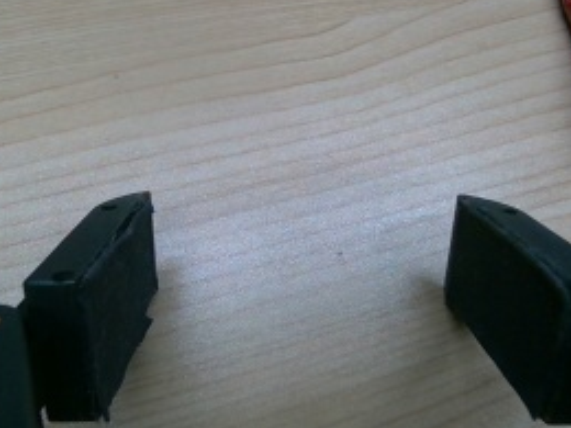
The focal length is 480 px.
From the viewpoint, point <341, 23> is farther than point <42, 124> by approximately 27 millimetres.
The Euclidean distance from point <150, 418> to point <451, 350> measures 63 millimetres.
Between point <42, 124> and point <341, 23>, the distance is 94 millimetres.
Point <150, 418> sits 91 millimetres from the camera.
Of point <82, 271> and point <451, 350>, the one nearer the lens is point <82, 271>.
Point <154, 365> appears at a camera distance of 96 millimetres.
